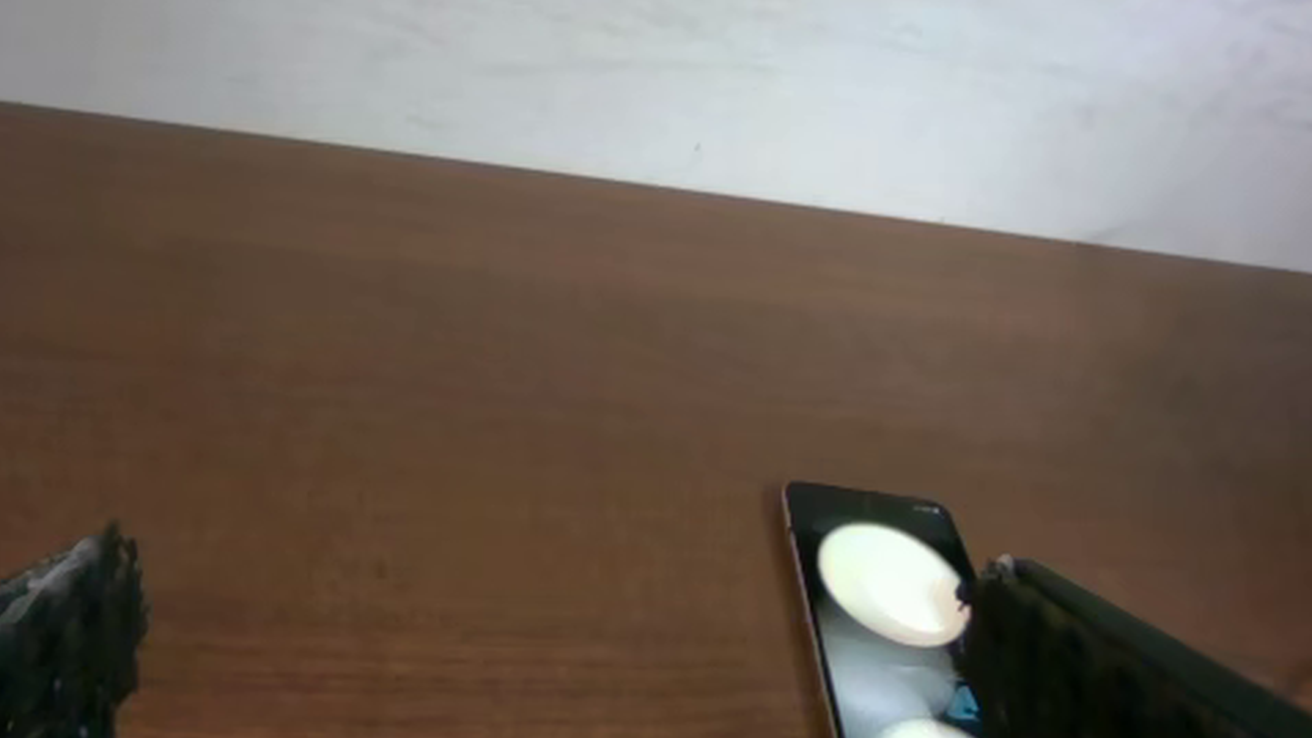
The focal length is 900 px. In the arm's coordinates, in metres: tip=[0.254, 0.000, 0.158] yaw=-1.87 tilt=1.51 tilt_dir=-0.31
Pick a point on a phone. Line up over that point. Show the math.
Phone: pixel (890, 681)
Spot straight below the gripper: below the image
Gap right in the image ≈ 0.130 m
Gap up in the image ≈ 0.124 m
Image right, in the arm's axes = (cos(yaw), sin(yaw)) = (cos(-1.87), sin(-1.87)) = (-0.295, -0.956)
Image up, in the arm's axes = (-sin(yaw), cos(yaw)) = (0.956, -0.295)
Move = gap right × image right + gap up × image up = 0.130 × (-0.295, -0.956) + 0.124 × (0.956, -0.295) = (0.080, -0.161) m
Goal = tip + move = (0.254, 0.000) + (0.080, -0.161) = (0.334, -0.161) m
Length of the move = √(0.080² + (-0.161)²) = 0.180 m
Lined up before moving (within 0.02 m)? 0.180 ≥ 0.02, so no
